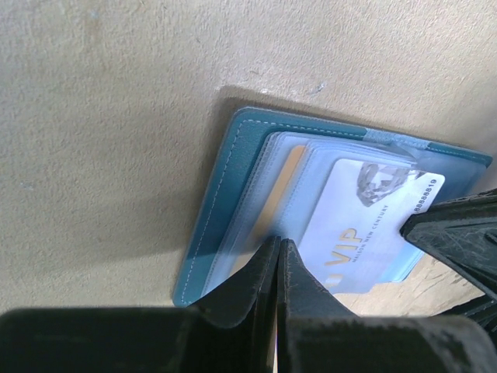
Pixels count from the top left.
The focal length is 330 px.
- How far should the hand move laterally to line up with the pale VIP card? Tell me briefly.
- Just about 1.7 in to the right.
- What's the depth to the pale VIP card? Tell me briefly.
- Looks like 5.9 in.
